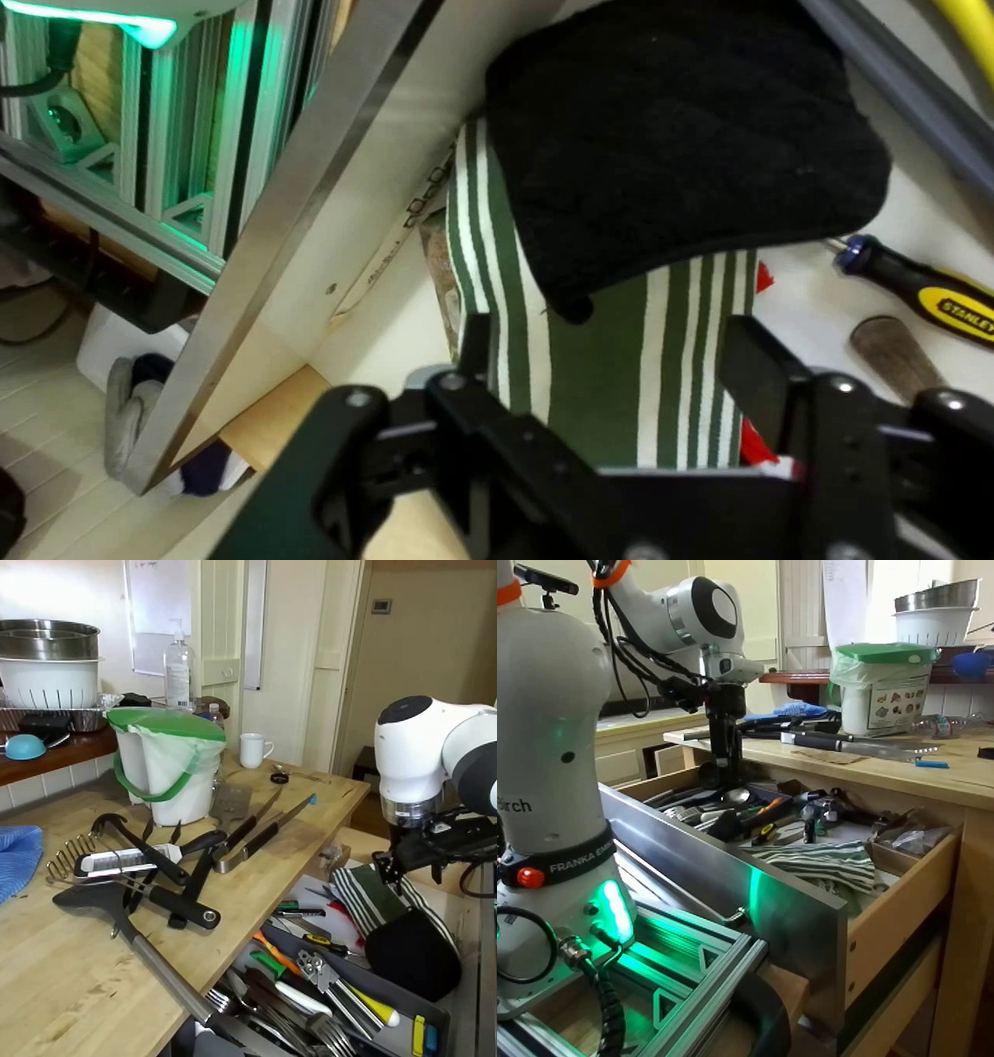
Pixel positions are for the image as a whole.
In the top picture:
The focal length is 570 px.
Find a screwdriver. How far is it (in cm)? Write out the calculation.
Pixel: (925, 287)
Edge pixels: (911, 309), (931, 266)
Apparent size = √((931 − 911)² + (309 − 266)²) = 47 px
Physical size ≈ 2.3 cm
Depth = focal length × physical size / apparent size = 570 × 2.3 / 47 = 27.9 cm
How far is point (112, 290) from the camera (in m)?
0.459
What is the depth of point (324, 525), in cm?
8.3
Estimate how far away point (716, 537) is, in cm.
8.2
